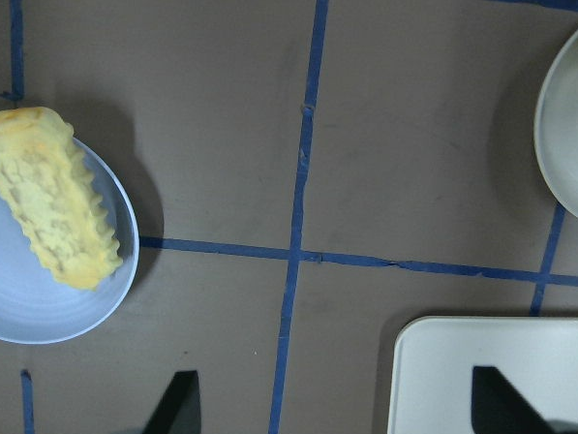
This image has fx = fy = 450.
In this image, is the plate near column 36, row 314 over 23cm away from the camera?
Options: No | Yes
Yes
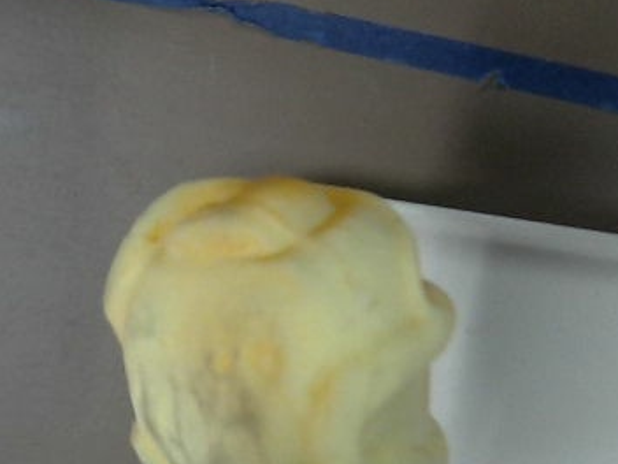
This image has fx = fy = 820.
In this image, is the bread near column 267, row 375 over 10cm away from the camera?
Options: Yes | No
Yes
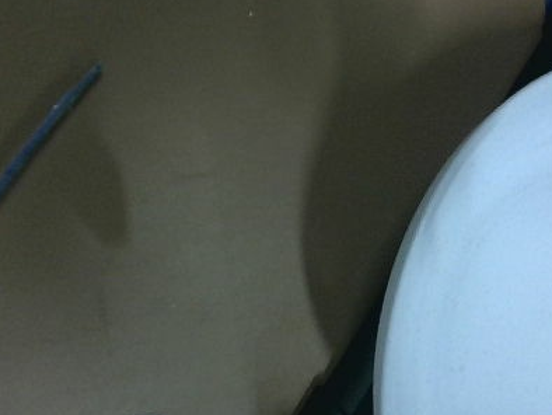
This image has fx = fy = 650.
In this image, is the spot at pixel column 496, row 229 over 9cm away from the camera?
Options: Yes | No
Yes
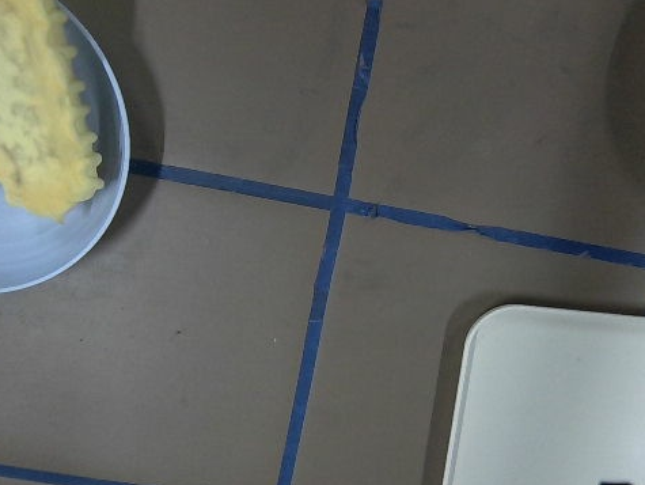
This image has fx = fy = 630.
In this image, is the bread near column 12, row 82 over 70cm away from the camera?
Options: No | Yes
No
